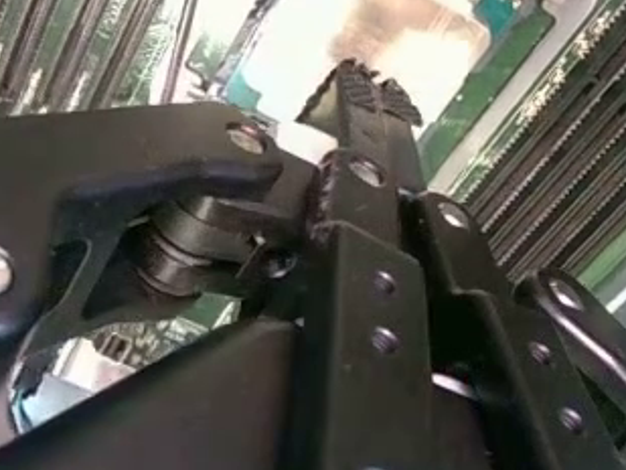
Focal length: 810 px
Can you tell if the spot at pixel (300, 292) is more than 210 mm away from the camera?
no
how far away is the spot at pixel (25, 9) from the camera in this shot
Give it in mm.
About 172 mm.
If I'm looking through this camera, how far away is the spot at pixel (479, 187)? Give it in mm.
Depth: 197 mm.
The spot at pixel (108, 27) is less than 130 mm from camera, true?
no
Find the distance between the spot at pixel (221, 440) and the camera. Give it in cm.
Its depth is about 7.1 cm.
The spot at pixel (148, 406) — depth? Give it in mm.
Approximately 70 mm.
